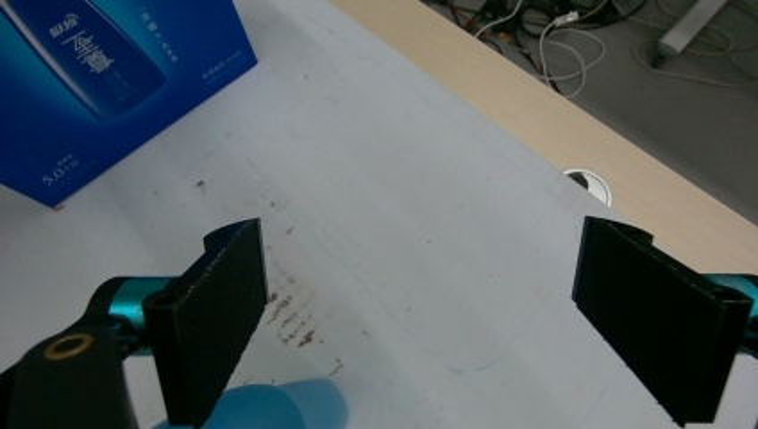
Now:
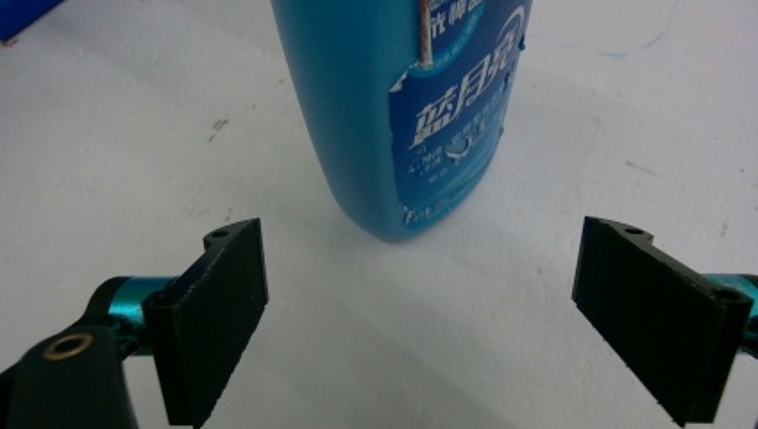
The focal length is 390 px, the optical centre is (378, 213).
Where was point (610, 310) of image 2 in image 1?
on the gripper
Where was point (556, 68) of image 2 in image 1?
[412, 369]
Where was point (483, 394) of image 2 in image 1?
out of view
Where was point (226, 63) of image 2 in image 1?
hidden
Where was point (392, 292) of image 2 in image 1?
out of view
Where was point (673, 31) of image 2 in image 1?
[503, 361]
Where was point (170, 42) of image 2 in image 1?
[165, 246]
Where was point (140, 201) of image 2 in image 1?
hidden
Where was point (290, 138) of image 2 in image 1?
hidden
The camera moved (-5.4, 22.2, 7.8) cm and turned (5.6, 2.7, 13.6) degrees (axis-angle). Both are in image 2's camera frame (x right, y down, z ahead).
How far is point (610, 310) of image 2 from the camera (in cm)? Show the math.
Match in image 1: it moves with the camera, so can't triangulate
Estimated depth ≈ 8.8 cm
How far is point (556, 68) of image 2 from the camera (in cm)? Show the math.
Match in image 1: (412, 369)
Lens distortion: small
Corrected for the turn = (412, 369) rotated by (-5.6, -2.7, -13.6) degrees = (436, 403)
Shift in y = 403 - 68 = 335 px
Pixels from centre = 403 - 213 = 190 px
Depth = (focal length · move down - pixels from centre · move ahead) / shift = (390 · 22.2 - 190 · 7.8) / 335 = (8658 - 1482) / 335 = 7176 / 335 = 21.4 cm
